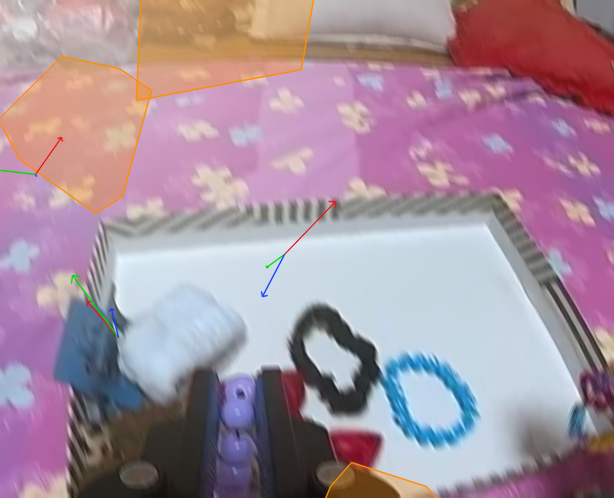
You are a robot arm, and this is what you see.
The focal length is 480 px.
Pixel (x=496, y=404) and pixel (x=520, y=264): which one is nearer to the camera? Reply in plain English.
The nearer one is pixel (x=496, y=404).
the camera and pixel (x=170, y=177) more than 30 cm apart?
Yes
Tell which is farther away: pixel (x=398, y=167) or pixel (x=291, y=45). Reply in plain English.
Pixel (x=291, y=45), I'd say.
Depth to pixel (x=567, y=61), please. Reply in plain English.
Around 68.6 cm.
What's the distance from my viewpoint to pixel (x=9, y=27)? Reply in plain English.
Roughly 68.7 cm.
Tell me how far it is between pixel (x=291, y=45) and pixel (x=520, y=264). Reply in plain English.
Close to 63.1 cm.
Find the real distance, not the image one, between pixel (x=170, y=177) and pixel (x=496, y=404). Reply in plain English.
I'd say 34.4 cm.
